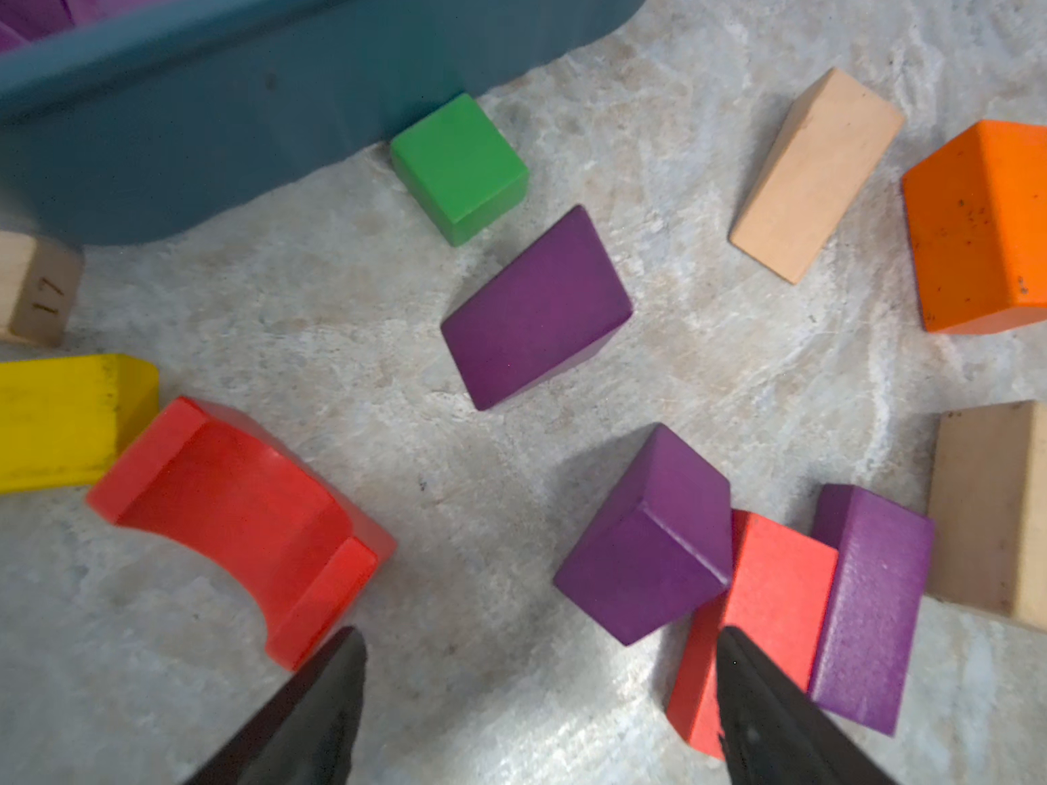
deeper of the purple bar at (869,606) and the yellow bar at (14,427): the purple bar
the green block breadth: 3.1 cm
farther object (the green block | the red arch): the green block
